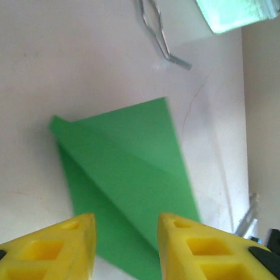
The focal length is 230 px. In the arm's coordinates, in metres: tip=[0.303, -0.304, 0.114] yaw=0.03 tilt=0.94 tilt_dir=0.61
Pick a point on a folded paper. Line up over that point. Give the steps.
Folded paper: pixel (128, 169)
Going straight down, the gripper lands at: (21, 192)
Gap right in the image ≈ 0.055 m
Gap up in the image ≈ 0.014 m
Image right, in the arm's axes = (cos(yaw), sin(yaw)) = (cos(0.03), sin(0.03)) = (1.000, 0.030)
Image up, in the arm's axes = (-sin(yaw), cos(yaw)) = (-0.030, 1.000)
Move = gap right × image right + gap up × image up = 0.055 × (1.000, 0.030) + 0.014 × (-0.030, 1.000) = (0.055, 0.016) m
Goal = tip + move = (0.303, -0.304) + (0.055, 0.016) = (0.358, -0.288) m
Length of the move = √(0.055² + 0.016²) = 0.057 m
Lined up before the move (within 0.02 m)? 0.057 ≥ 0.02, so no
